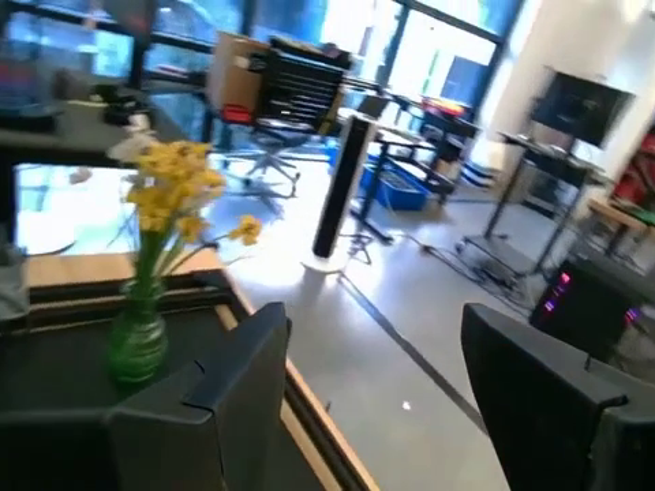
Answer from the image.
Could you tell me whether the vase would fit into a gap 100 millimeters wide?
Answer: yep
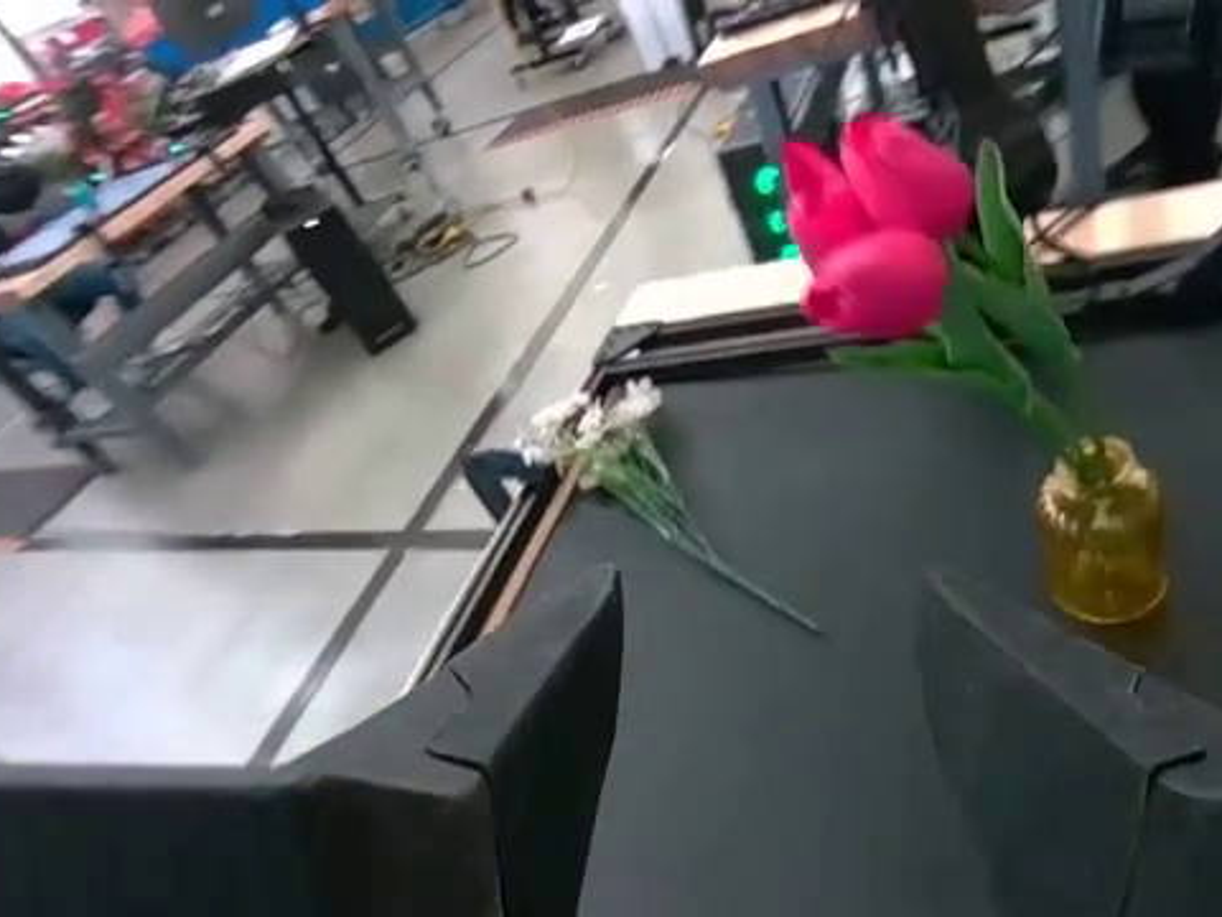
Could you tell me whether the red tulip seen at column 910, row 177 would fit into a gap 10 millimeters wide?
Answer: nope
